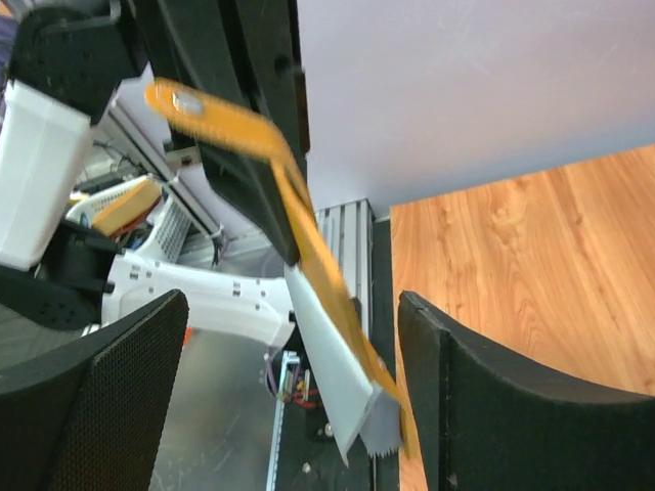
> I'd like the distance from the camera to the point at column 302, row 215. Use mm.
178
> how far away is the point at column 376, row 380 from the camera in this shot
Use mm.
185
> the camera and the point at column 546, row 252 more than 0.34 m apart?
Yes.
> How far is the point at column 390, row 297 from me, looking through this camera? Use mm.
643
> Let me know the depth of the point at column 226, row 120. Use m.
0.171
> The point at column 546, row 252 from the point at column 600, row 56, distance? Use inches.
10.2
